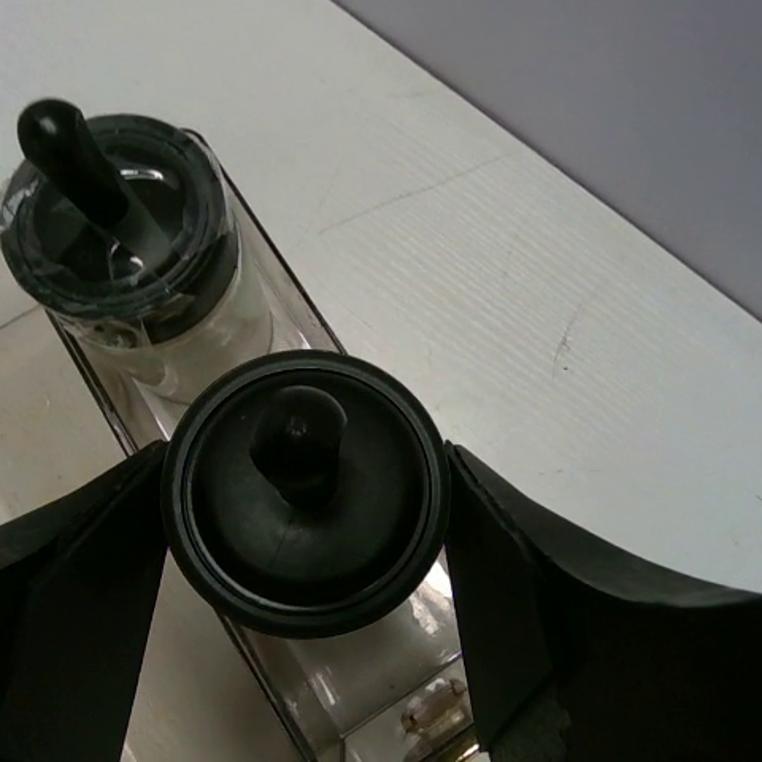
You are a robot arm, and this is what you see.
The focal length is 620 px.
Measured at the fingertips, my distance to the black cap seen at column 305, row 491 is 5 centimetres.
